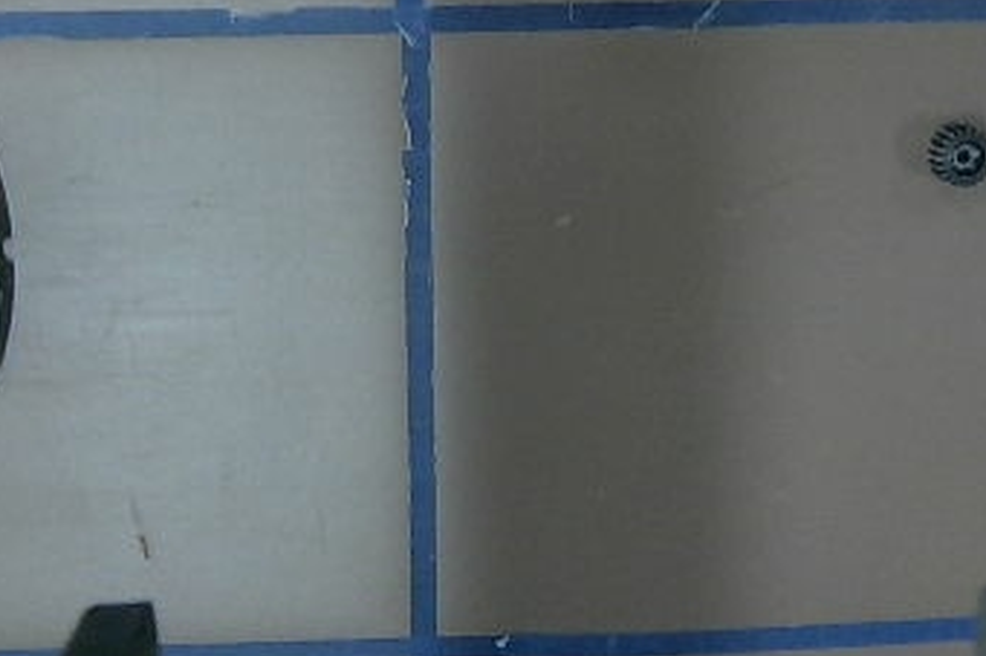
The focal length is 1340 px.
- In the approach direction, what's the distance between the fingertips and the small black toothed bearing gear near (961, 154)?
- Approx. 29.8 centimetres.
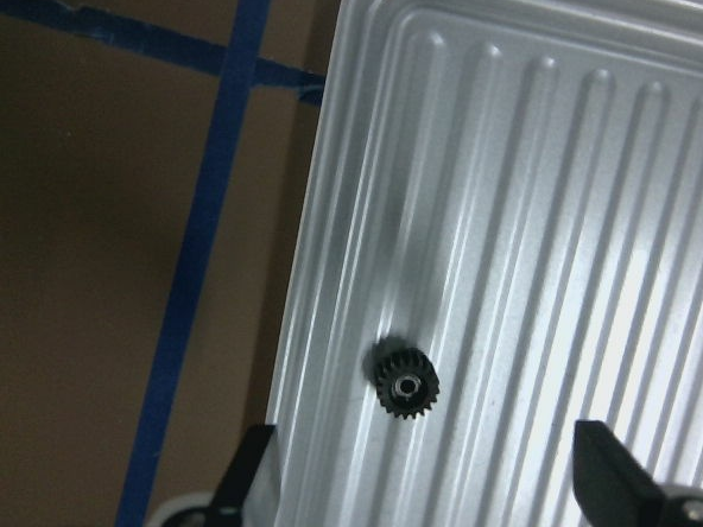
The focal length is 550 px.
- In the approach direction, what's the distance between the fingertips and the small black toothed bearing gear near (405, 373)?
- Approx. 2.3 centimetres.
